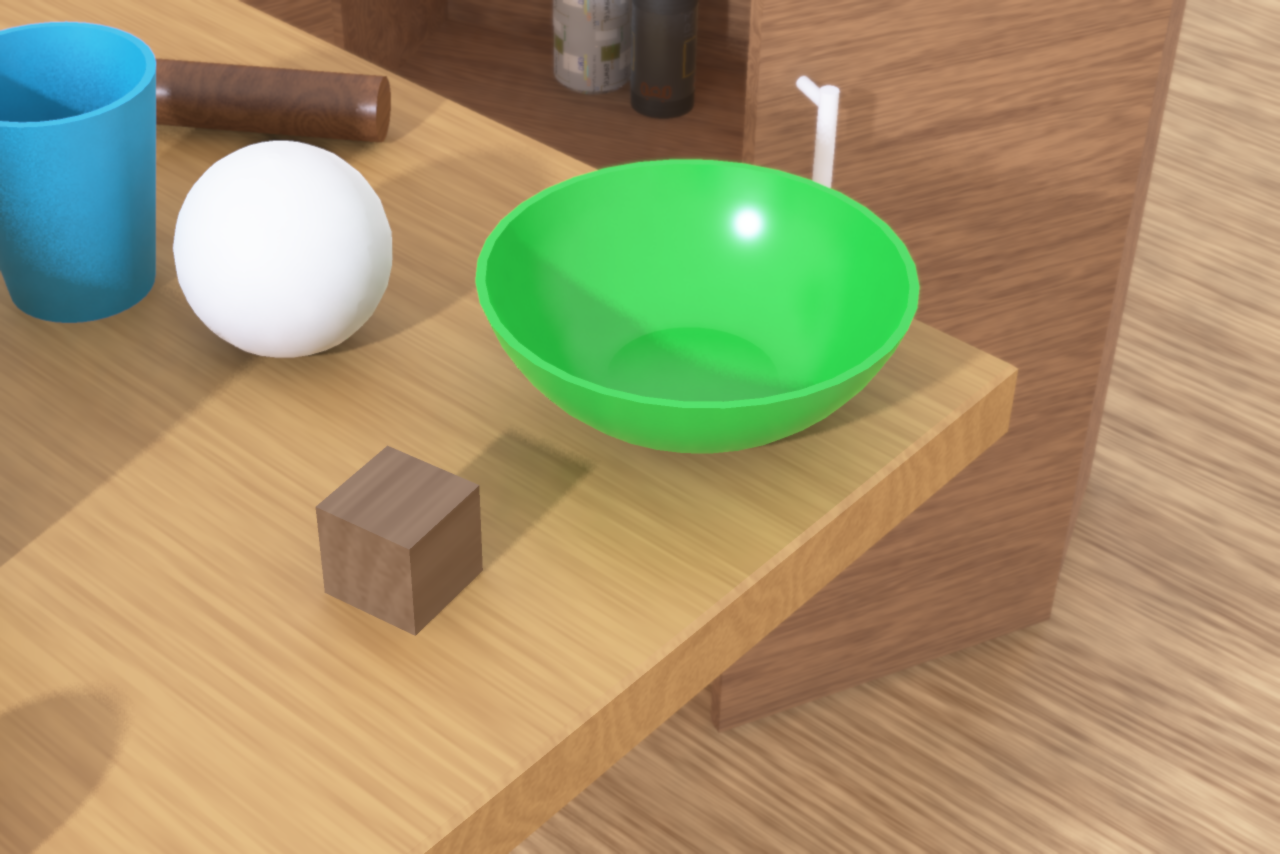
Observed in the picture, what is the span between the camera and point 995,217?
1291mm

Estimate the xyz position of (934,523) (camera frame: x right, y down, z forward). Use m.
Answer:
(0.212, 0.069, 1.444)

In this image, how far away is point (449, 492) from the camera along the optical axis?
1.798ft

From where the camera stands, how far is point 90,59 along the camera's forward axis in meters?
0.661

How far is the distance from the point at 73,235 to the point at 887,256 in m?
0.257

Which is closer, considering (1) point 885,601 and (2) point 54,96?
(2) point 54,96

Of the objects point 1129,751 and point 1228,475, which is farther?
point 1228,475

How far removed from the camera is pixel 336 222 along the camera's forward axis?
610 millimetres

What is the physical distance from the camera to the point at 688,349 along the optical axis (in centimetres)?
64.9

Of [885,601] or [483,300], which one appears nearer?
[483,300]

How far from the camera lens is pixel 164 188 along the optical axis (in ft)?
2.389

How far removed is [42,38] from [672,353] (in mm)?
231

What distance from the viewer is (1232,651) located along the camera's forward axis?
5.107 ft

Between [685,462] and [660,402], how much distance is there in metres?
0.052

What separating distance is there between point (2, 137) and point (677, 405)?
22.4cm

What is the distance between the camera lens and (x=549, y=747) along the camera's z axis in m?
0.520

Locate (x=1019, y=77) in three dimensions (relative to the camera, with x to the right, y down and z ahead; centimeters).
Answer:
(23.2, -21.4, 123.0)
